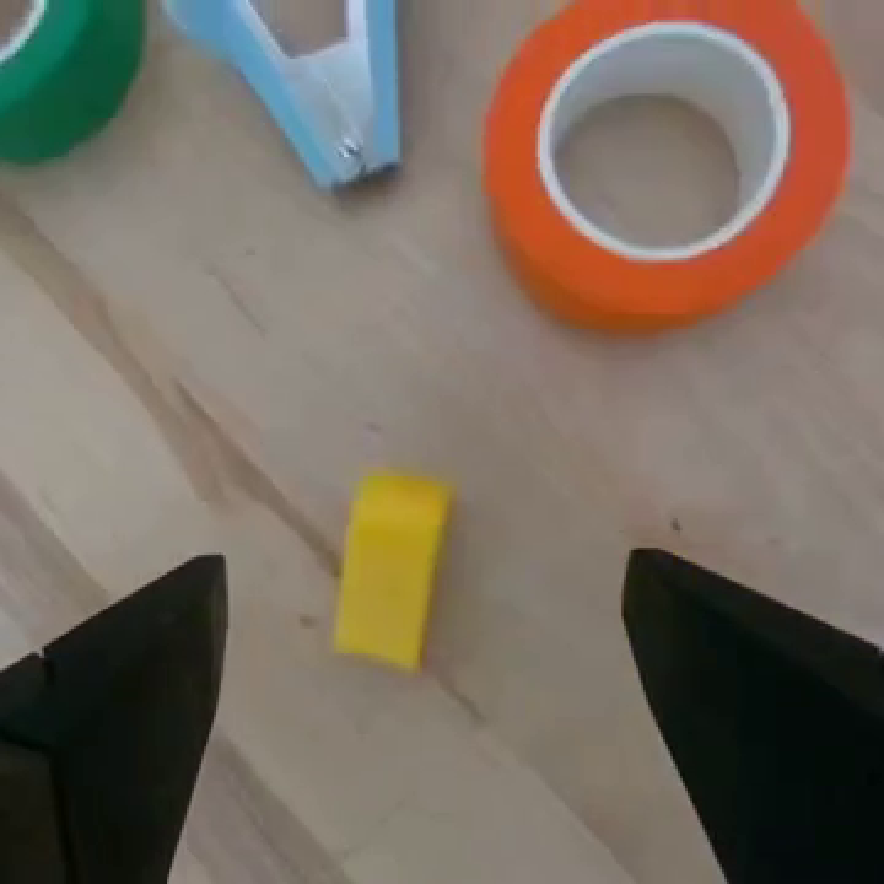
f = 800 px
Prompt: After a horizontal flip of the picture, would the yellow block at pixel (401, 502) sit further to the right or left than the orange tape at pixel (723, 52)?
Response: Right.

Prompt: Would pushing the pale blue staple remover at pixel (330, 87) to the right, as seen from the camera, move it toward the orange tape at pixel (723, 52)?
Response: Yes.

